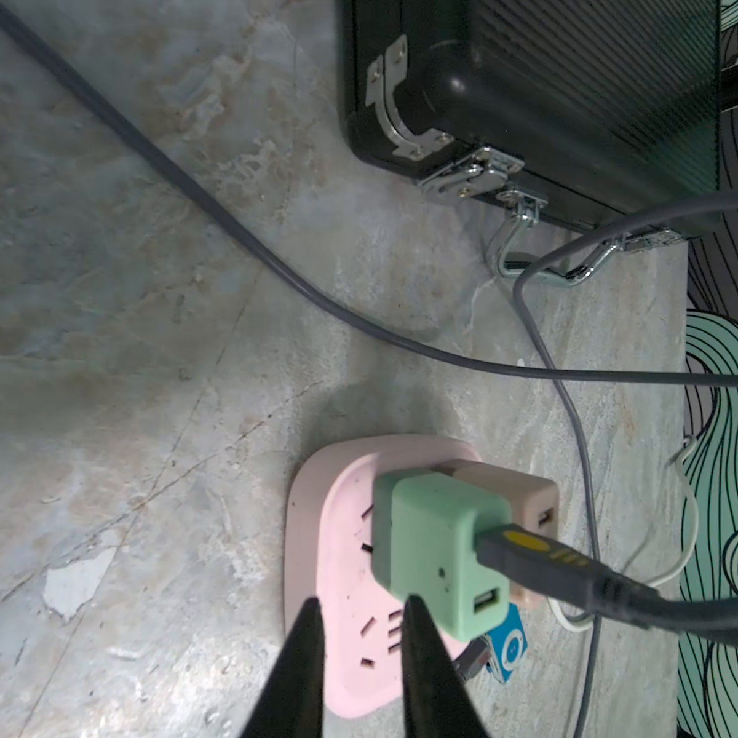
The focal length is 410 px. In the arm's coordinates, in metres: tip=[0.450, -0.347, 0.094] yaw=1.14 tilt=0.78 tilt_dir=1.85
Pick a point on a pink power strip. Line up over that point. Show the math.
Pink power strip: pixel (330, 561)
Spot straight below the gripper: (237, 517)
Error right in the image ≈ 0.023 m
Error up in the image ≈ -0.012 m
Image right, in the arm's axes = (cos(yaw), sin(yaw)) = (cos(1.14), sin(1.14)) = (0.418, 0.909)
Image up, in the arm's axes = (-sin(yaw), cos(yaw)) = (-0.909, 0.418)
Move = error right * image right + error up * image up = 0.023 * (0.418, 0.909) + (-0.012) * (-0.909, 0.418) = (0.021, 0.016) m
Goal = tip + move = (0.450, -0.347) + (0.021, 0.016) = (0.471, -0.331) m
Length of the move = sqrt(0.021^2 + 0.016^2) = 0.026 m
Already lined up (within 0.02 m)? 0.026 >= 0.02, so no
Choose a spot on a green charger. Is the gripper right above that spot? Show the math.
Green charger: pixel (444, 556)
Spot straight below the gripper: (237, 517)
Error right in the image ≈ 0.041 m
Error up in the image ≈ -0.002 m
Image right, in the arm's axes = (cos(yaw), sin(yaw)) = (cos(1.14), sin(1.14)) = (0.418, 0.909)
Image up, in the arm's axes = (-sin(yaw), cos(yaw)) = (-0.909, 0.418)
Move = error right * image right + error up * image up = 0.041 * (0.418, 0.909) + (-0.002) * (-0.909, 0.418) = (0.019, 0.036) m
Goal = tip + move = (0.450, -0.347) + (0.019, 0.036) = (0.469, -0.311) m
Length of the move = sqrt(0.019^2 + 0.036^2) = 0.041 m
Lined up (within 0.02 m)? 0.041 >= 0.02, so no
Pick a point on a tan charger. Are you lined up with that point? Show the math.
Tan charger: pixel (537, 498)
Spot straight below the gripper: (237, 517)
Error right in the image ≈ 0.079 m
Error up in the image ≈ 0.011 m
Image right, in the arm's axes = (cos(yaw), sin(yaw)) = (cos(1.14), sin(1.14)) = (0.418, 0.909)
Image up, in the arm's axes = (-sin(yaw), cos(yaw)) = (-0.909, 0.418)
Move = error right * image right + error up * image up = 0.079 * (0.418, 0.909) + 0.011 * (-0.909, 0.418) = (0.023, 0.076) m
Goal = tip + move = (0.450, -0.347) + (0.023, 0.076) = (0.473, -0.271) m
Length of the move = sqrt(0.023^2 + 0.076^2) = 0.079 m
Lined up (within 0.02 m)? 0.079 >= 0.02, so no
